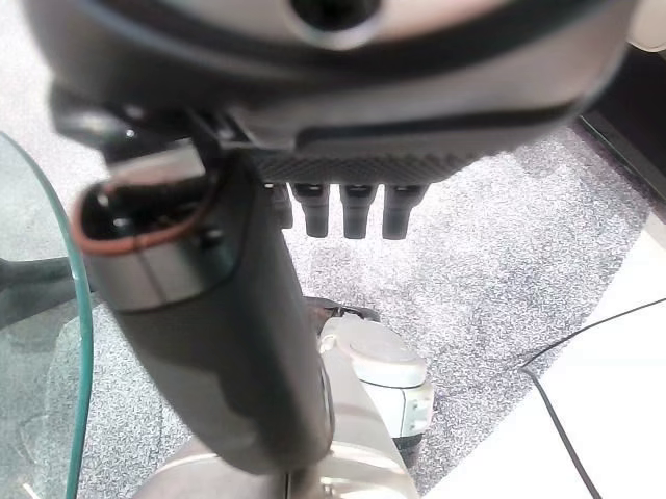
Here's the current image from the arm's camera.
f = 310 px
- the spot at (405, 480) or the spot at (546, 192) farther away: The spot at (546, 192).
- camera range to the spot at (557, 281): 61.8cm.
- the spot at (160, 405) distance from the spot at (444, 226): 64.8cm.
- the spot at (418, 239) distance from viewpoint: 62.2cm.
- the spot at (546, 192) → the spot at (557, 281) length: 17.8cm.
- est. distance the spot at (418, 239) to the spot at (405, 480): 53.4cm.
